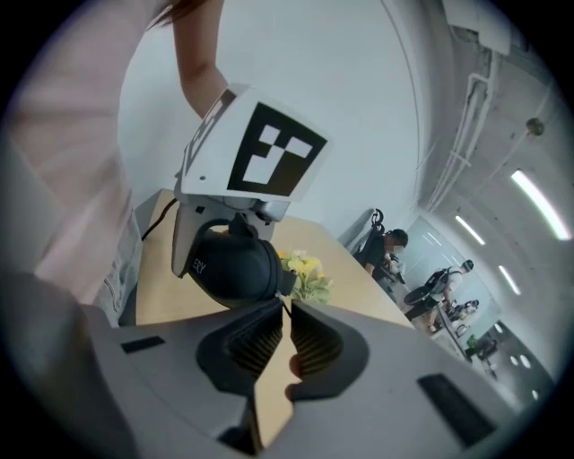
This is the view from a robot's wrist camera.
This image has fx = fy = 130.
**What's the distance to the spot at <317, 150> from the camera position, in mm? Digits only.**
99

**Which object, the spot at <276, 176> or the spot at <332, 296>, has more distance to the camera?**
spot at <332, 296>

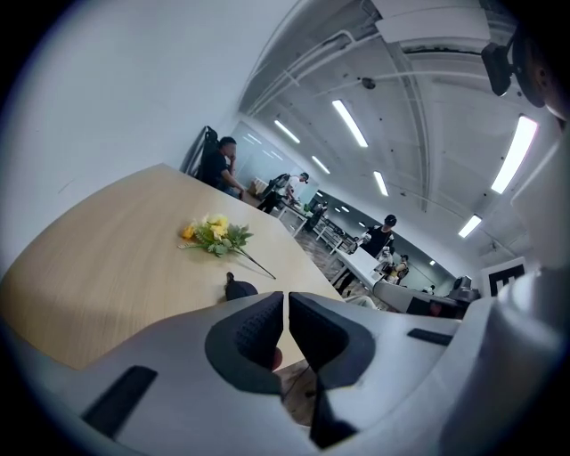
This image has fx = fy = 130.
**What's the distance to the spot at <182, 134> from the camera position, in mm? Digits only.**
732

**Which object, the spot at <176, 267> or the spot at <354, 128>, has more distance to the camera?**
spot at <354, 128>

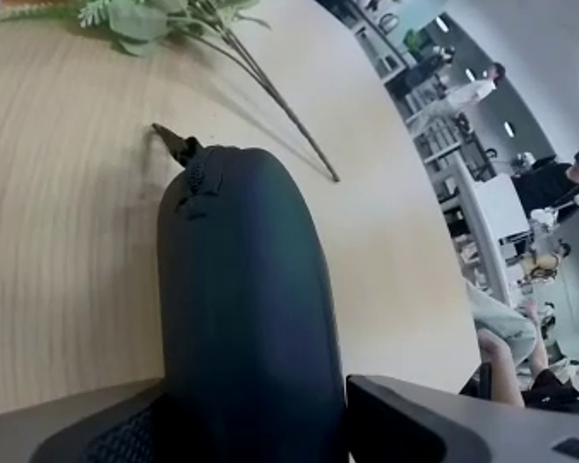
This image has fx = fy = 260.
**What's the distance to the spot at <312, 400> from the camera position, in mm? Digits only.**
81

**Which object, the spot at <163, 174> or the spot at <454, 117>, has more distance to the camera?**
spot at <454, 117>

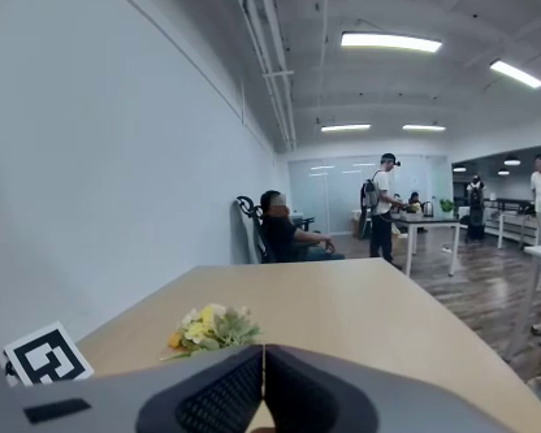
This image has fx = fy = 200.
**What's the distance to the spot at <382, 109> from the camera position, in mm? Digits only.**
4285

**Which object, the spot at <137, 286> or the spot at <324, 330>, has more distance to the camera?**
spot at <137, 286>

